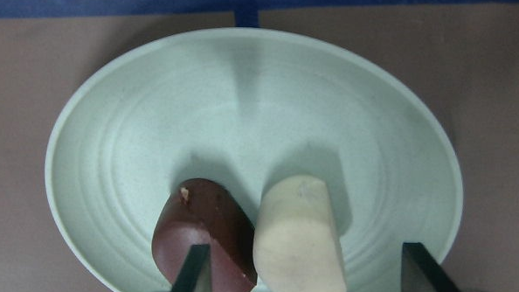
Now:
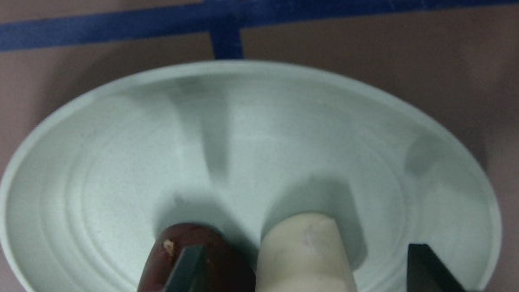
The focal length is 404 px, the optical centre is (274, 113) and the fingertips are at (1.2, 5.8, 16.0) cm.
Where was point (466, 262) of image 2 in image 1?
[433, 229]
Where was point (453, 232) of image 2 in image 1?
[425, 199]
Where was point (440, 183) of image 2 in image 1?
[416, 155]
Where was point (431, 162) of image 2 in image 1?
[408, 135]
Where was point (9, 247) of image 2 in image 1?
[51, 191]
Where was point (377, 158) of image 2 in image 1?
[363, 129]
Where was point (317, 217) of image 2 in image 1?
[310, 178]
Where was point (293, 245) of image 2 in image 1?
[288, 197]
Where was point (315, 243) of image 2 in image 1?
[307, 195]
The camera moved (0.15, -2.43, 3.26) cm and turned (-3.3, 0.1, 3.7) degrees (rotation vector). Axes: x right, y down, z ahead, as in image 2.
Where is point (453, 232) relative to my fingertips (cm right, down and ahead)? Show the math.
In image 1: (425, 199)
Lens distortion: small
Without the rotation = (425, 199) rotated by (3.3, -0.1, -3.7) degrees = (427, 165)
Shift in y = 165 − 232 = -67 px
Pixels from centre = 165 − 113 = 52 px
Depth = (focal length × move down − pixels from centre × move ahead) ÷ shift = (404 × (-2.43) − 52 × 3.26) ÷ (-67) = (-981.72 − 169.52) ÷ (-67) = -1151.24 ÷ (-67) = 17.2 cm
Right of the camera = (x − centre x) × depth ÷ focal length = (453 − 274) × 17.2 ÷ 404 = 7.6 cm
Down from the camera = (y − centre y) × depth ÷ focal length = (232 − 113) × 17.2 ÷ 404 = 5.1 cm
Offset = (right, down, depth) − fingertips = (7.6, 5.1, 17.2) − (1.2, 5.8, 16.0) = (6.4, -0.7, 1.2) cm
If I closed now, would that point be between the fingertips? no
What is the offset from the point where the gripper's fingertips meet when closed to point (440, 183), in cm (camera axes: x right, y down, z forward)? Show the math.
In image 1: (416, 155)
Lens distortion: small
Without the rotation = (416, 155) rotated by (3.3, -0.1, -3.7) degrees = (416, 122)
Shift in y = 122 − 183 = -61 px
Pixels from centre = 122 − 113 = 9 px
Depth = (focal length × move down − pixels from centre × move ahead) ÷ shift = (404 × (-2.43) − 9 × 3.26) ÷ (-61) = (-981.72 − 29.34) ÷ (-61) = -1011.06 ÷ (-61) = 16.6 cm
Right of the camera = (x − centre x) × depth ÷ focal length = (440 − 274) × 16.6 ÷ 404 = 6.8 cm
Down from the camera = (y − centre y) × depth ÷ focal length = (183 − 113) × 16.6 ÷ 404 = 2.9 cm
Offset = (right, down, depth) − fingertips = (6.8, 2.9, 16.6) − (1.2, 5.8, 16.0) = (5.6, -2.9, 0.6) cm
If I closed now, would that point be between the fingertips? no
